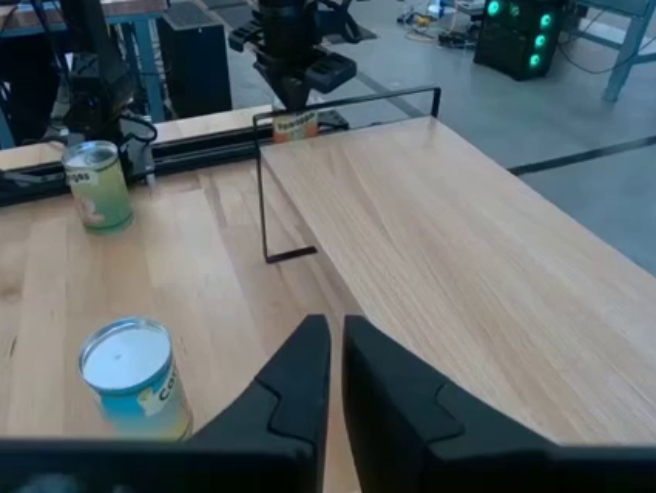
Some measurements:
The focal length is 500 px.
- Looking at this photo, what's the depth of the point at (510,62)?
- 3586 mm
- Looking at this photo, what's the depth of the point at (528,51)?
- 3442 mm
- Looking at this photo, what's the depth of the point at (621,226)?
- 2230 mm
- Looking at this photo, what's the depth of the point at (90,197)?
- 590 mm
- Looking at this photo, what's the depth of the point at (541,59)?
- 3510 mm
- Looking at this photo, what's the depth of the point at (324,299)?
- 541 mm
